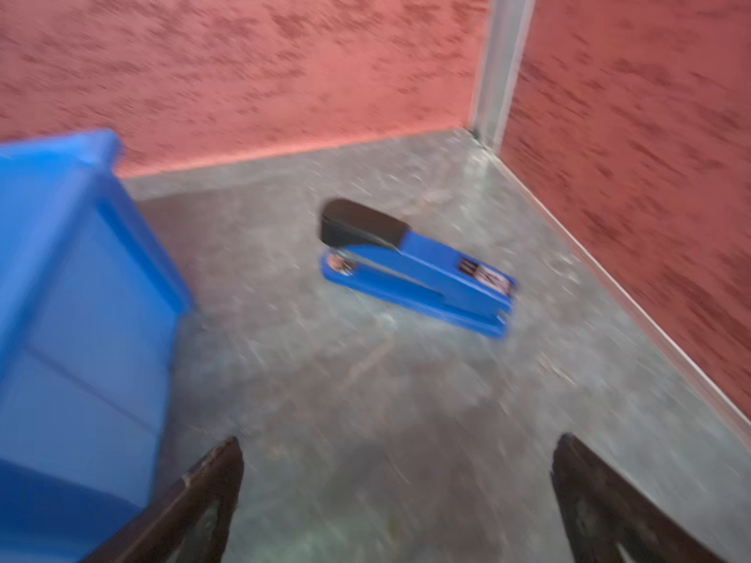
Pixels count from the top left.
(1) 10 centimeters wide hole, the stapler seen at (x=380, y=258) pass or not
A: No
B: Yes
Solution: B
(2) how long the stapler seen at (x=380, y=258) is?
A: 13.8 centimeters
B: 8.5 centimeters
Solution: A
